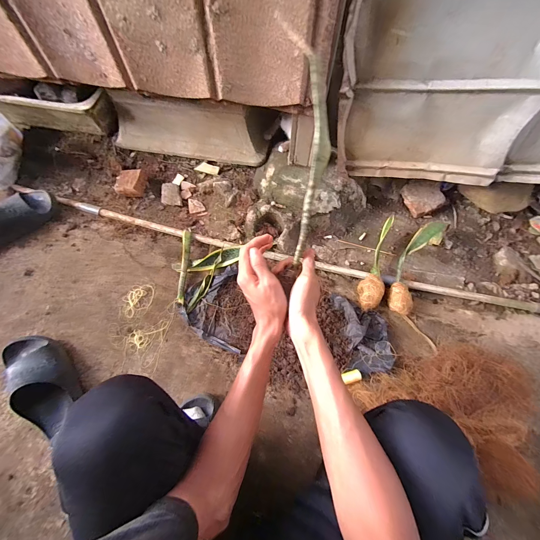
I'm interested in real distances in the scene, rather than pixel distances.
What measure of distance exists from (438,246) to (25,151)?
1.462 m

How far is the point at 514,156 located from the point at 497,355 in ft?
1.725

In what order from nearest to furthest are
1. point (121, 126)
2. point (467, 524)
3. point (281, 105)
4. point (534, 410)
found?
1. point (467, 524)
2. point (281, 105)
3. point (534, 410)
4. point (121, 126)

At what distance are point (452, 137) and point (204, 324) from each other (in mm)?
816

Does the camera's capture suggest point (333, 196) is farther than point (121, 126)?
No

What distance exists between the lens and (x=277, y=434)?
64.2 cm

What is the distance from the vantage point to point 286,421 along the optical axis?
25.53 inches

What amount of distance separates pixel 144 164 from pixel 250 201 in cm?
42.0

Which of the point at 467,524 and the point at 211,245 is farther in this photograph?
the point at 211,245

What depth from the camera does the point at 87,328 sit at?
0.740 m

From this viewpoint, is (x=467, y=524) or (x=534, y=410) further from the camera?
(x=534, y=410)

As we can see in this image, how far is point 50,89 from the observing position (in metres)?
0.798

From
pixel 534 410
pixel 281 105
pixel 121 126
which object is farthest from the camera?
pixel 121 126

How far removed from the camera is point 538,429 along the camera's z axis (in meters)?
0.648

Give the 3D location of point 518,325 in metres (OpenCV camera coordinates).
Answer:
(0.729, 0.162, 0.768)

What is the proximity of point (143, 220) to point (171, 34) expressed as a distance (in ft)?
1.685

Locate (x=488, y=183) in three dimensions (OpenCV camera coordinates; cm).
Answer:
(60.6, -24.1, 72.5)

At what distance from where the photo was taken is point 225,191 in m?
0.847

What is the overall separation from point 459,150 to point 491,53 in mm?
211

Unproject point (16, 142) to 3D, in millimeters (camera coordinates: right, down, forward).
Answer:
(-891, -451, 921)

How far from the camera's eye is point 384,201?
91.7 centimetres

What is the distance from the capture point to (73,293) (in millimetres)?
802

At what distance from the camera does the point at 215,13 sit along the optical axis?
1.530 ft
